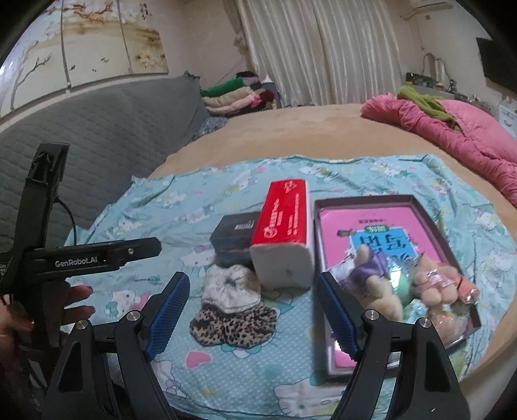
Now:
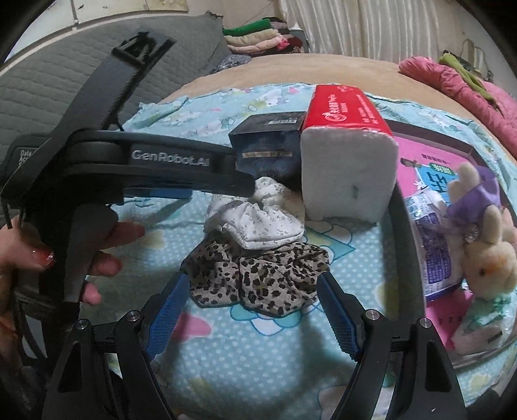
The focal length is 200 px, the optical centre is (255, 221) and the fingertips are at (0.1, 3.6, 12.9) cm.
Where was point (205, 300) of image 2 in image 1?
[206, 342]
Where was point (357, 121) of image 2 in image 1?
[283, 235]
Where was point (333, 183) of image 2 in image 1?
[274, 271]
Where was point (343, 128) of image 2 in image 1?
[272, 243]
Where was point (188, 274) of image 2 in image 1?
[194, 329]
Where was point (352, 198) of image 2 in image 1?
[289, 277]
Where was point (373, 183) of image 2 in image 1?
[299, 269]
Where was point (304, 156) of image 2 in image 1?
[254, 260]
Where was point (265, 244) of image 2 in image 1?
[236, 310]
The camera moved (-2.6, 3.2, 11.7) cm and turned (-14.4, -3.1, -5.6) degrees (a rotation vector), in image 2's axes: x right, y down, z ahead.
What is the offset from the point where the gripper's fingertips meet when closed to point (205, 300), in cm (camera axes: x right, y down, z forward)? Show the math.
Same point in image 1: (206, 342)
Lens distortion: too large to triangulate
Estimated depth ≈ 13.7 cm
Right of the camera ≈ -3.7 cm
Down from the camera ≈ 5.9 cm
Offset = (right, down, depth) − fingertips = (-3.7, 5.9, 13.7) − (0.1, 3.6, 12.9) = (-3.8, 2.3, 0.8) cm
Would the fingertips close on that exact spot? no
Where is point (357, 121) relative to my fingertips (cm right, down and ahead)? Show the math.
Same point in image 1: (283, 235)
Lens distortion: too large to triangulate
Estimated depth ≈ 11.7 cm
Right of the camera ≈ 7.4 cm
Down from the camera ≈ -7.2 cm
Offset = (right, down, depth) − fingertips = (7.4, -7.2, 11.7) − (0.1, 3.6, 12.9) = (7.3, -10.8, -1.2) cm
Would the fingertips close on that exact spot? no
